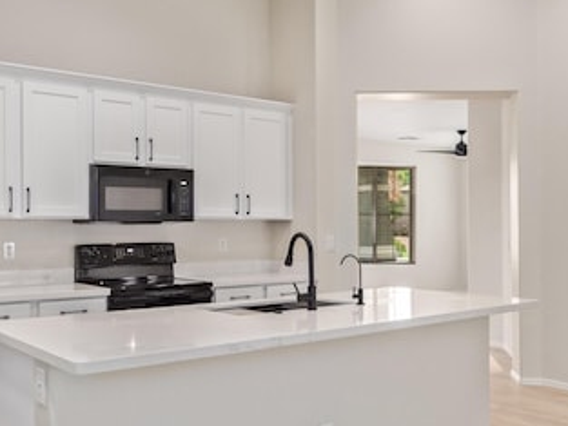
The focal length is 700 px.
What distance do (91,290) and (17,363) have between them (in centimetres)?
180

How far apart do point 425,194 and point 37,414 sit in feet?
33.7

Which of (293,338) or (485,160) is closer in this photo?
(293,338)

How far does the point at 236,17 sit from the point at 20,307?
3054 millimetres

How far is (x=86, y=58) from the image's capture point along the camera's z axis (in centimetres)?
513

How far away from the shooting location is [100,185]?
4.67 meters

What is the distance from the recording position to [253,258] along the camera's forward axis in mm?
5810

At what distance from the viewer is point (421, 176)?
1205cm

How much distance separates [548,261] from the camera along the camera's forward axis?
5212 mm

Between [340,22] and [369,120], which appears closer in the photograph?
[340,22]

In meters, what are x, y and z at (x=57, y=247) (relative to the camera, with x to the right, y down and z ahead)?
(-1.52, 0.24, 4.87)

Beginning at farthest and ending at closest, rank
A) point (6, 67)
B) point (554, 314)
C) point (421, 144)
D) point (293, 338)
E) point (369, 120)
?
1. point (421, 144)
2. point (369, 120)
3. point (554, 314)
4. point (6, 67)
5. point (293, 338)

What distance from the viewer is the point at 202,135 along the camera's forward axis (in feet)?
17.1

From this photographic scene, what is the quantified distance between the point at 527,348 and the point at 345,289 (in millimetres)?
1500

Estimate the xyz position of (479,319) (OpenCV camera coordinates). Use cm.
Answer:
(106, 58, 365)

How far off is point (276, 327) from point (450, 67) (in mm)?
3419

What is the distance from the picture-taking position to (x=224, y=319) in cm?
283

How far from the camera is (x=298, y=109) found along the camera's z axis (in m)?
5.60

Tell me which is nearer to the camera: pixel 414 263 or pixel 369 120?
pixel 369 120

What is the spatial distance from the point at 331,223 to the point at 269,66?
5.12 ft

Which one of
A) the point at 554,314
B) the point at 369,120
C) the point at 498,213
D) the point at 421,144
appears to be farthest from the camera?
the point at 421,144

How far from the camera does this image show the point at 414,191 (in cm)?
1193

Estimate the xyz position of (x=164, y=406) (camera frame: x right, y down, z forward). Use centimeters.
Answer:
(-42, 69, 250)
